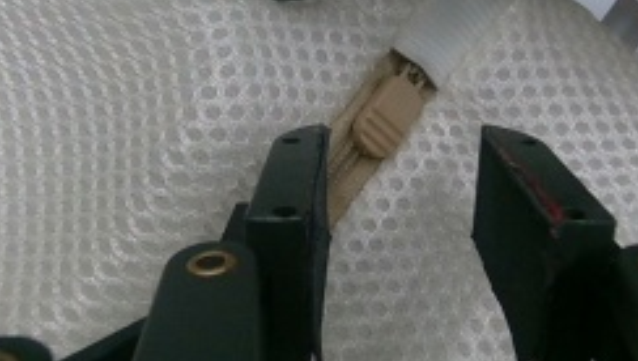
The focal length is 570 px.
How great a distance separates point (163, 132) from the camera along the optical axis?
13.7 cm

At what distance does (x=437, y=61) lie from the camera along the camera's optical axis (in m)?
0.139

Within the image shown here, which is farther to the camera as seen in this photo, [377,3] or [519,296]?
[377,3]

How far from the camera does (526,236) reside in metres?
0.080

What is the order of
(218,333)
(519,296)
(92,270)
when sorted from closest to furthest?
(218,333)
(519,296)
(92,270)

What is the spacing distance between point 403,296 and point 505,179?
5.5 centimetres

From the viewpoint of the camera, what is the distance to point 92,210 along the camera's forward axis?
13.8cm

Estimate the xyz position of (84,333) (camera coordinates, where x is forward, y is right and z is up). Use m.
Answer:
(0.116, -0.046, -0.030)

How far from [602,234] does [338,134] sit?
7.7 centimetres

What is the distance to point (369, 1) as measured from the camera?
5.37 inches

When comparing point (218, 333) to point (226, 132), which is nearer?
point (218, 333)

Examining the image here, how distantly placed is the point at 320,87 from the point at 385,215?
35 millimetres

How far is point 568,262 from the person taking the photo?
0.073m

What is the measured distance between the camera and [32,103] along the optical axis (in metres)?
0.137

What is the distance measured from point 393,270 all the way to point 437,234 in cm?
1.4

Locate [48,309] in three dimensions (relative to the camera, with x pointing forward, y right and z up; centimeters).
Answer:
(12.6, -5.8, -2.7)

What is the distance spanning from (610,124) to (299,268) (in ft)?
0.332

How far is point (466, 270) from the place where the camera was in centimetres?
13.3

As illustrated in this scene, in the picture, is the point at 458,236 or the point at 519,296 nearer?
the point at 519,296

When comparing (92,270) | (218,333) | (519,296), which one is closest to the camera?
(218,333)

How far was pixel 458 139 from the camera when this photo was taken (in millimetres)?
139

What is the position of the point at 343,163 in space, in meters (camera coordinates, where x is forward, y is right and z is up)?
(0.138, 0.006, 0.004)

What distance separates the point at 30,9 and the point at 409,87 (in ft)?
0.308
